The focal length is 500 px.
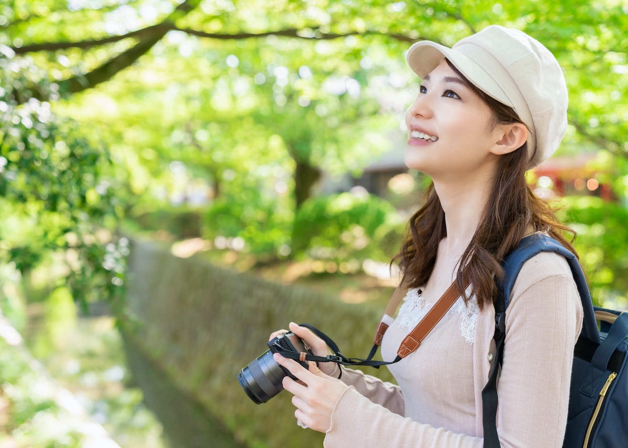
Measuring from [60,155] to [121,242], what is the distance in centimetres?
63

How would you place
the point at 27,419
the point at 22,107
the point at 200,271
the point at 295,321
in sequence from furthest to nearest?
the point at 200,271 > the point at 295,321 > the point at 27,419 > the point at 22,107

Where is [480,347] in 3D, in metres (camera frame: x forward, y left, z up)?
(1.18, -0.39, -0.29)

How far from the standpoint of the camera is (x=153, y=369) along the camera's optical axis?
976 centimetres

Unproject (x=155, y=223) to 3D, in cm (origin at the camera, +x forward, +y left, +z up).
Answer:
(1488, 473, 2)

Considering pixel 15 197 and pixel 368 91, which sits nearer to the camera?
pixel 15 197

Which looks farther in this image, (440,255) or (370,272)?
(370,272)

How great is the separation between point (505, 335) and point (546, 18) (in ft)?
7.37

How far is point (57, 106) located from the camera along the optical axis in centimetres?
609

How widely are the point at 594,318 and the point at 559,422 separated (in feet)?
1.02

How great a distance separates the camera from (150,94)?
26.3 ft

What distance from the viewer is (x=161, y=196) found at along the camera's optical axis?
19.8 meters

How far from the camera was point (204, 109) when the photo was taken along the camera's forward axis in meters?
8.39

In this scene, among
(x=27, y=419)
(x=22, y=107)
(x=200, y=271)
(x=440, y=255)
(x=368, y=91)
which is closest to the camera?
(x=440, y=255)

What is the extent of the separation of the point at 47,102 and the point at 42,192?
0.56 meters

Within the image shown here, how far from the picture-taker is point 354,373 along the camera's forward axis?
1.62m

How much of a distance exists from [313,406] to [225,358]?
673cm

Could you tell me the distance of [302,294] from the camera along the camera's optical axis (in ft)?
20.0

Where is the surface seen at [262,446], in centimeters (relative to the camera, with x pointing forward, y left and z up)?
(611, 63, -272)

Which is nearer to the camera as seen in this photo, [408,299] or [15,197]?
[408,299]

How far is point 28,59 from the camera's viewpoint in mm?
2998

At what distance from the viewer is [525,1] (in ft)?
9.02

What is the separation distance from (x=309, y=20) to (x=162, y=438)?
6381 millimetres
